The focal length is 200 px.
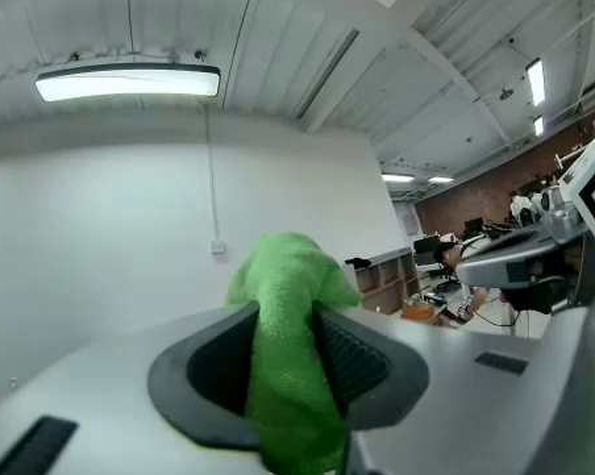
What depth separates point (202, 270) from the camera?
3.885ft

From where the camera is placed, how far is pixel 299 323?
0.358 ft

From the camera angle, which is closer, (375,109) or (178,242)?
(178,242)

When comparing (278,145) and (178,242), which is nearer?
(178,242)

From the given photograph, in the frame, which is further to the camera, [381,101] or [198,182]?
[381,101]

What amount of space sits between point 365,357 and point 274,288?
5.9cm

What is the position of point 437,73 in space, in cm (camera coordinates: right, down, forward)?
(148.3, -159.9, 137.8)

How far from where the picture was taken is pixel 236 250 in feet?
4.29

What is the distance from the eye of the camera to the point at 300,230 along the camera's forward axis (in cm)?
155.9

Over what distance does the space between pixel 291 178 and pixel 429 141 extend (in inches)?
112.03

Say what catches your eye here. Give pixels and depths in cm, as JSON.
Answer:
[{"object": "cloth", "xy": [290, 359], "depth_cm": 10.2}]

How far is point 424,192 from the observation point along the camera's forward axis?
5516mm

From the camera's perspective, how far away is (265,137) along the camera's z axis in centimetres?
159.1

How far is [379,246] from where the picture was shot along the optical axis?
76.00 inches

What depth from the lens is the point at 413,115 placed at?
2.06 m

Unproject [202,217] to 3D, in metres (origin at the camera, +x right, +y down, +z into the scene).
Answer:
(-0.640, -0.121, 1.238)

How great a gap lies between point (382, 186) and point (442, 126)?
5.491 feet

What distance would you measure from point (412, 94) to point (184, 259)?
2672 millimetres
